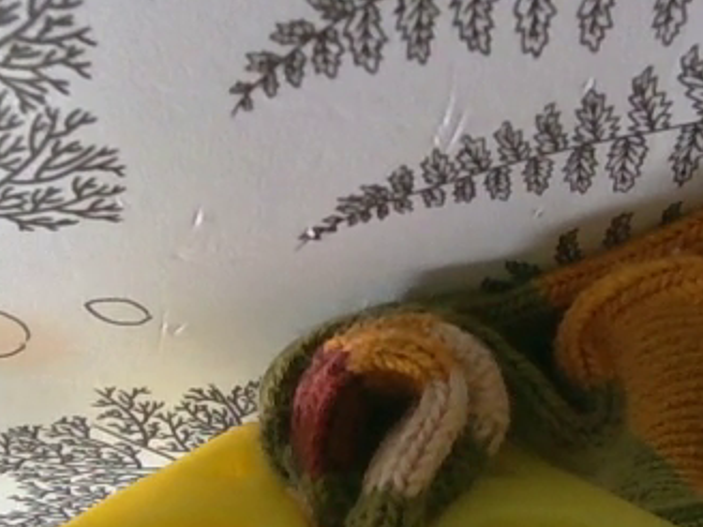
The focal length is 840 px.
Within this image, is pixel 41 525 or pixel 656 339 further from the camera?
pixel 41 525

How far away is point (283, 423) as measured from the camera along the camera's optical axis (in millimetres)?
86

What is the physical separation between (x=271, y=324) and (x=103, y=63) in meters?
0.04

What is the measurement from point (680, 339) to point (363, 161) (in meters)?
0.04

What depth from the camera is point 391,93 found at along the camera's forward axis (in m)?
0.07

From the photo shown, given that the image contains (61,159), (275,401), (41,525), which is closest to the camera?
(61,159)

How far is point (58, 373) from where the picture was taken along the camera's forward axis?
9.2 centimetres

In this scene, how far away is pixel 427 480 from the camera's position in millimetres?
74

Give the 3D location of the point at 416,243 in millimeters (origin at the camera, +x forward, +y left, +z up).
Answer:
(81, -6, 2)

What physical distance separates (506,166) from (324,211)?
1.7 cm

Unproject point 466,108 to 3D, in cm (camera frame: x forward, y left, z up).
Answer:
(6.7, -0.9, 1.3)

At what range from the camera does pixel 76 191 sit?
6.9cm

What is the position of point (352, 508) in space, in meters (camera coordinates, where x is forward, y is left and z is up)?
(0.075, 0.000, -0.021)

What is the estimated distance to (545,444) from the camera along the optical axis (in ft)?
0.29

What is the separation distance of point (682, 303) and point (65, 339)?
2.41 inches

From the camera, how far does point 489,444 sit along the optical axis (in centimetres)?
7.9

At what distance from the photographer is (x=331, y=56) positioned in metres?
0.06

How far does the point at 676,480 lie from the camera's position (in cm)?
10.2

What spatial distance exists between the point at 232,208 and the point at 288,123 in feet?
0.04

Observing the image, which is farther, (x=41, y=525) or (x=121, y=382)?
(x=41, y=525)

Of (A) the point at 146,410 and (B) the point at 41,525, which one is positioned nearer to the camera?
(A) the point at 146,410

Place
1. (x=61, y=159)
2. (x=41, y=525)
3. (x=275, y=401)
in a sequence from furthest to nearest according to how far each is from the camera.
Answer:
(x=41, y=525) → (x=275, y=401) → (x=61, y=159)
